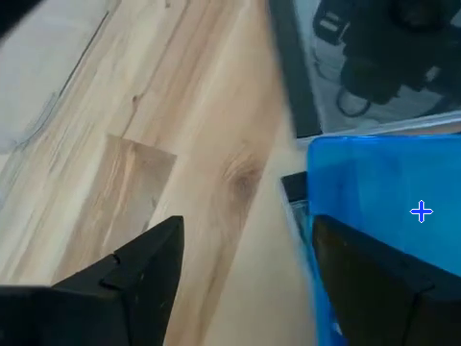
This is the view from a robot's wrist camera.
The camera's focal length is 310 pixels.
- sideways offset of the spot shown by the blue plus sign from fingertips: 7.4 centimetres to the right
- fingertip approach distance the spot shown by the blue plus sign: 2.1 centimetres
